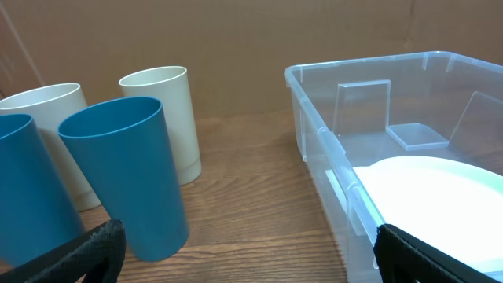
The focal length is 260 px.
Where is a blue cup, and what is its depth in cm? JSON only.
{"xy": [112, 134], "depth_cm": 19.9}
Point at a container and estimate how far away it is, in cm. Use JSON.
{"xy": [409, 105], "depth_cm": 44.1}
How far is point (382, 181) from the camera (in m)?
0.315
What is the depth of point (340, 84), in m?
0.404
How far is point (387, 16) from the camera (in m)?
0.533
